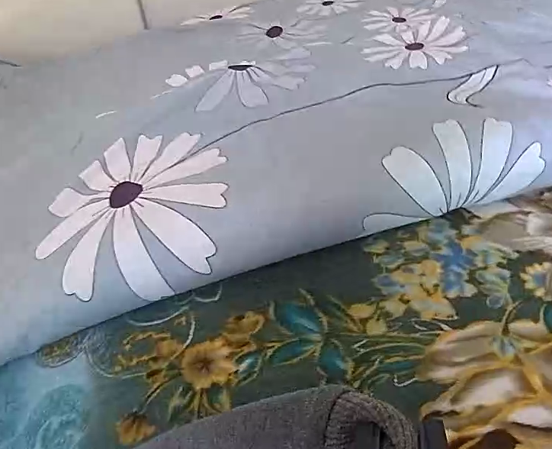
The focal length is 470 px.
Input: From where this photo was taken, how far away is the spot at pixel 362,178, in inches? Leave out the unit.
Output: 13.5
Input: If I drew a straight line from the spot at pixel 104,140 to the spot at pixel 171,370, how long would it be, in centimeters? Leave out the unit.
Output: 33.4
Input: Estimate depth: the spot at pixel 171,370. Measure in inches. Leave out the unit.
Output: 12.4
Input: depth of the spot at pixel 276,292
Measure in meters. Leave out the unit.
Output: 0.345
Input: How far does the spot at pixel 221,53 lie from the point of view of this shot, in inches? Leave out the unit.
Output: 30.4
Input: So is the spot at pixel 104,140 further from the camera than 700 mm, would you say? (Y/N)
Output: N
